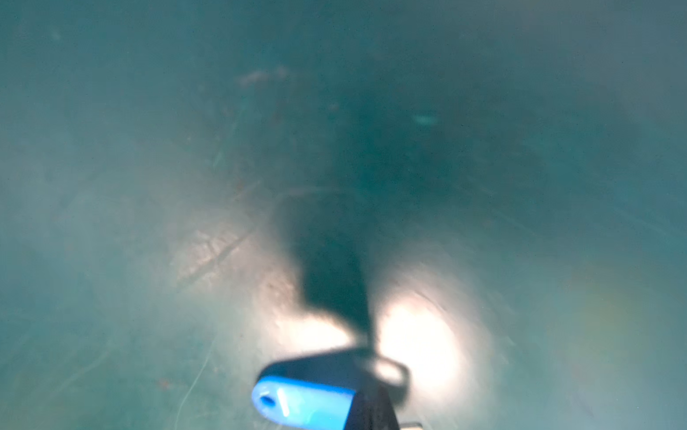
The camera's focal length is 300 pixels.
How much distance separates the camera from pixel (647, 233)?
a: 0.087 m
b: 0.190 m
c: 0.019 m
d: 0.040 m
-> a
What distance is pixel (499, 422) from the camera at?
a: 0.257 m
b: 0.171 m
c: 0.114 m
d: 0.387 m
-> c
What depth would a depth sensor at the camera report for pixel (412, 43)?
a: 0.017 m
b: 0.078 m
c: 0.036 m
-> b
